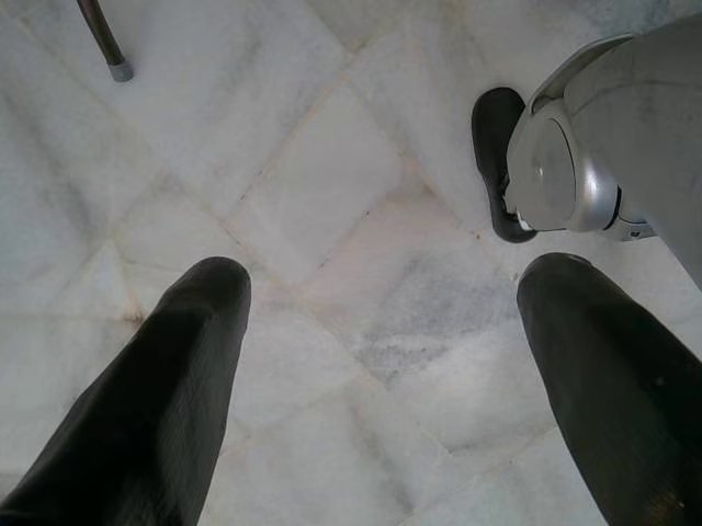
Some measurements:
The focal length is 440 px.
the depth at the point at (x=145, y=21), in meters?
0.539 m

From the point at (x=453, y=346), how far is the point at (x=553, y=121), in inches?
17.1 in

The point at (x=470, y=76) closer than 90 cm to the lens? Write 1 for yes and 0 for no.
1

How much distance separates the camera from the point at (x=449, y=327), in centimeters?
61.2 cm

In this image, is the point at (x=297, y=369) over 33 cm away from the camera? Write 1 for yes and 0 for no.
1

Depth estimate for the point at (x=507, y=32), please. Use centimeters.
50.7 cm

